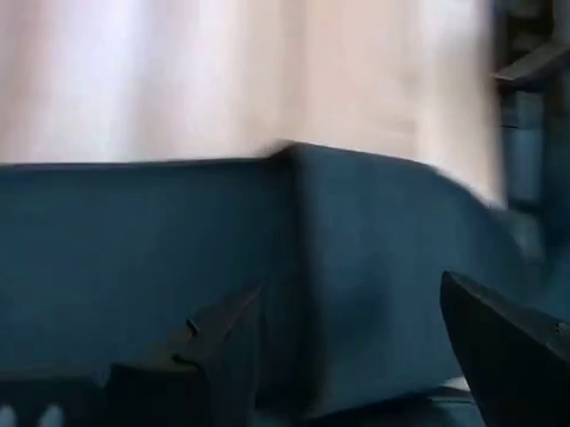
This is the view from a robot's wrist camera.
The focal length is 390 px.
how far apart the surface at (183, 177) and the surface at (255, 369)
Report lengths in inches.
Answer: 3.1 in
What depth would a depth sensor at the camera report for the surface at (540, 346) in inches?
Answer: 2.3 in
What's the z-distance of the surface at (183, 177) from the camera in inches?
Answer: 5.6 in
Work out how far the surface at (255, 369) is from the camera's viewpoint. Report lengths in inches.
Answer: 3.4 in
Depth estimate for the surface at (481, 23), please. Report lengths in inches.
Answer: 8.1 in
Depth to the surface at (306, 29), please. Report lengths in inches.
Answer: 7.4 in
